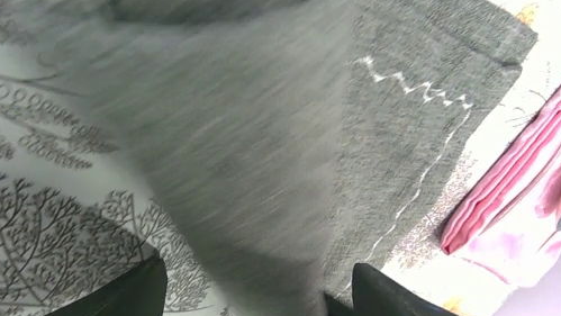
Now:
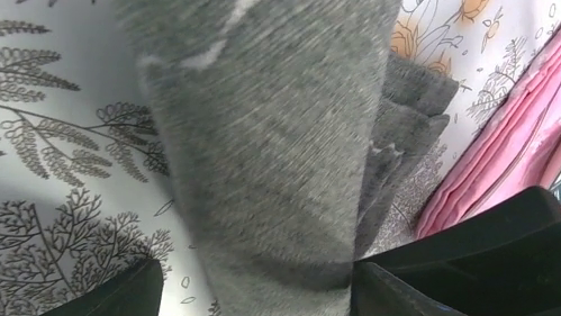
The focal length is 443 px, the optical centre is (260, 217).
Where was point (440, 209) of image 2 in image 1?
[466, 218]
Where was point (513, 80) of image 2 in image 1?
[544, 98]
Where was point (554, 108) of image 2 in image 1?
out of view
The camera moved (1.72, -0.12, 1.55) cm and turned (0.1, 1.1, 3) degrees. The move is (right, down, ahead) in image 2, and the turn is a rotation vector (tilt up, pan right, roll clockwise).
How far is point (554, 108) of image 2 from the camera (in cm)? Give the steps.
Same point in image 1: out of view, so can't triangulate
Depth ≈ 31.1 cm
